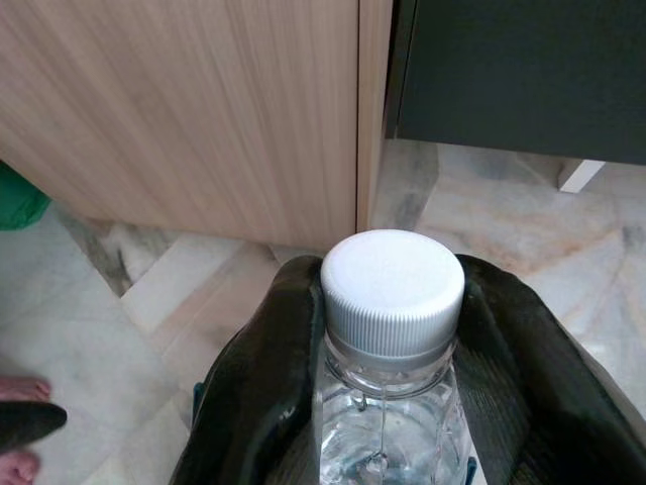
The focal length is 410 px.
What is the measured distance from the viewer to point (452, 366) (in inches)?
3.46

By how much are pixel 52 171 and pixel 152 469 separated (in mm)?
505

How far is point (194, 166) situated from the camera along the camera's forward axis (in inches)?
21.31

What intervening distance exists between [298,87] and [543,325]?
36.1 centimetres

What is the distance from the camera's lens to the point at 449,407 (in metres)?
0.092

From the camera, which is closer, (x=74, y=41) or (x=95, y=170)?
(x=74, y=41)

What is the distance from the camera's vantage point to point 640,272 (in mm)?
781

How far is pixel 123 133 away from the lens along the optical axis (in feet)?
1.650

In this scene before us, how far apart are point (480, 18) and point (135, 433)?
0.799m

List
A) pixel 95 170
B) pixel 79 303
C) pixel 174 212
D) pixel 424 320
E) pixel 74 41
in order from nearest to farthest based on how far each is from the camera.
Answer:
pixel 424 320 < pixel 74 41 < pixel 95 170 < pixel 174 212 < pixel 79 303

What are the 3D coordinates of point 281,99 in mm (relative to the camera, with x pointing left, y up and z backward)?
(41, 139, -401)

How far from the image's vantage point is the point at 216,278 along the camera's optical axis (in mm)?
817

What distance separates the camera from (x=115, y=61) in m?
0.396

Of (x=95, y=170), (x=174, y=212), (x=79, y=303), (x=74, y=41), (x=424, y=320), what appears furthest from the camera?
(x=79, y=303)

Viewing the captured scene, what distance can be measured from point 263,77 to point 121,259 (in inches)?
24.82

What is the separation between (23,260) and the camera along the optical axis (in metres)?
0.879

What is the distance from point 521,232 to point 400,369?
84.7 cm

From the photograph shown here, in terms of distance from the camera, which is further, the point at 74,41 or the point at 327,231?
the point at 327,231

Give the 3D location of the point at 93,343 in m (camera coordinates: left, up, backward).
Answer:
(0.442, -0.196, -0.786)

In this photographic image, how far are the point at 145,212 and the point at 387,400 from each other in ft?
2.388

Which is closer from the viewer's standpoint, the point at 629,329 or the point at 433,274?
the point at 433,274

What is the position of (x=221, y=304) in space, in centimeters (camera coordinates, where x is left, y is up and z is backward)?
(19.6, -12.3, -79.3)

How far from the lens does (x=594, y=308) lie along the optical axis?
75.3 centimetres
